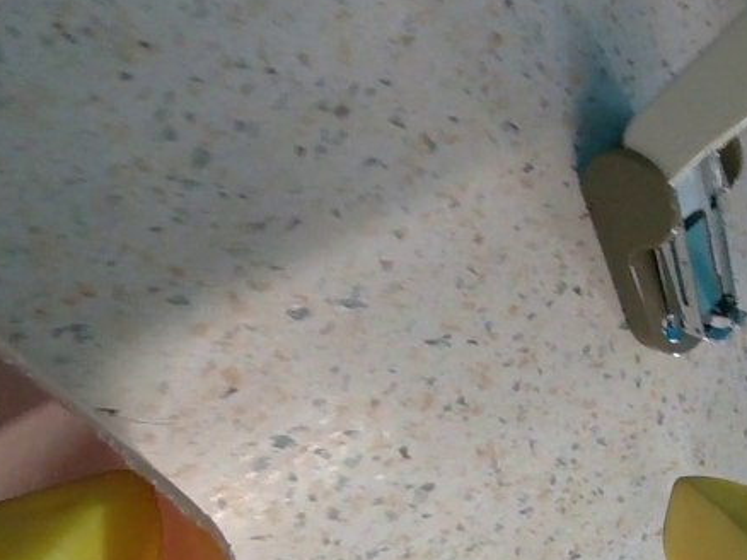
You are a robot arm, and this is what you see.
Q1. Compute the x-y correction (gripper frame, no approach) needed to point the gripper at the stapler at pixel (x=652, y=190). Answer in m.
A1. You'd move 0.05 meters to the right and 0.02 meters up.

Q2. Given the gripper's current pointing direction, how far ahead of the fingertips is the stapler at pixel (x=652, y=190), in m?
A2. I'd say 0.07 meters.

